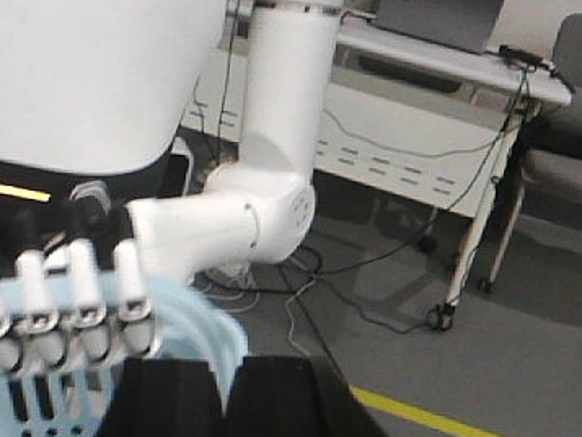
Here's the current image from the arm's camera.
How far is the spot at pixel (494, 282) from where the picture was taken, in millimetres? 2860mm
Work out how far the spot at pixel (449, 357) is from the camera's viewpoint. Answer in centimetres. 233.5cm
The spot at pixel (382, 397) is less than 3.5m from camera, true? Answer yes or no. Yes
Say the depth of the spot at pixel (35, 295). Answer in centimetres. 35.0cm
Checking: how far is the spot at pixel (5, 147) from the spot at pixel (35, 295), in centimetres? 36.4cm
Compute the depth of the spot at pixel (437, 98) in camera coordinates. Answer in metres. 2.437m
